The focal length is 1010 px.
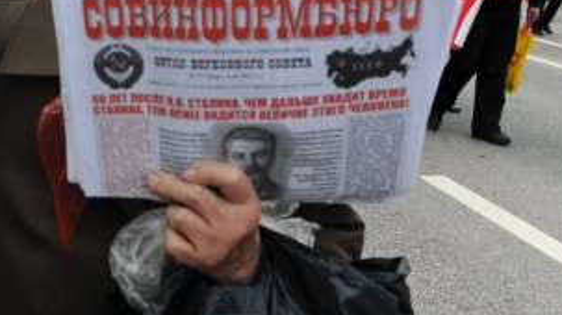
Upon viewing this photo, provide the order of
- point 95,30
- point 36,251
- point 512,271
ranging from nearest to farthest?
point 95,30 → point 36,251 → point 512,271

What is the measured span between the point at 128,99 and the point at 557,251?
14.3ft

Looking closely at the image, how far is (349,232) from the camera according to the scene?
4.85ft

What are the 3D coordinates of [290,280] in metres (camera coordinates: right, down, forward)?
(0.01, 0.15, 1.24)

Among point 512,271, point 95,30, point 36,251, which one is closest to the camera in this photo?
point 95,30

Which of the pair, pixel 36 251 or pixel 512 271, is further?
pixel 512 271

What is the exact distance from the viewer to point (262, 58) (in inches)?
45.0

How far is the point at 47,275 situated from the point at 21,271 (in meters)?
0.04

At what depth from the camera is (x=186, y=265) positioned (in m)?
1.22

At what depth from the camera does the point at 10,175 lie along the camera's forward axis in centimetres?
135

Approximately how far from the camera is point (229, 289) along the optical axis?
47.2 inches

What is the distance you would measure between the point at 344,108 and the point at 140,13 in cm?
26

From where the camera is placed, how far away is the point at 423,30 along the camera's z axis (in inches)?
46.0

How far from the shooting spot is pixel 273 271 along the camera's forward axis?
1.24 m

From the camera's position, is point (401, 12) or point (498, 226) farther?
point (498, 226)

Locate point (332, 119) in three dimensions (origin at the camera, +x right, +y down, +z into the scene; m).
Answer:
(0.06, -0.04, 1.20)

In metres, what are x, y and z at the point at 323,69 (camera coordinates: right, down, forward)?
(0.05, -0.10, 1.16)

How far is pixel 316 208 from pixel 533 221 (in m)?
4.48

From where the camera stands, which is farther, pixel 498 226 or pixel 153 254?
pixel 498 226

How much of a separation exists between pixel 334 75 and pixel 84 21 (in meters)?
0.29

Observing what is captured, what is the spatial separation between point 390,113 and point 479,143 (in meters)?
6.68

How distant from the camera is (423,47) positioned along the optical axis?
1.18 meters

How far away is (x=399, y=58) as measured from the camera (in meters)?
1.18
